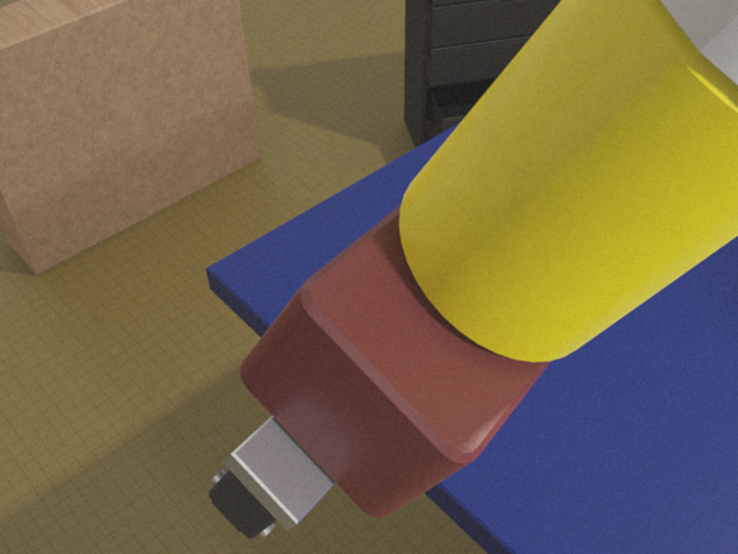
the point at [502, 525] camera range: 0.56 m
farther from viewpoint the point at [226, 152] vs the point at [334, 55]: the point at [334, 55]
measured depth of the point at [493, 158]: 0.15 m
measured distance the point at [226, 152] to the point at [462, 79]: 0.54 m
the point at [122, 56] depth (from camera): 1.61 m
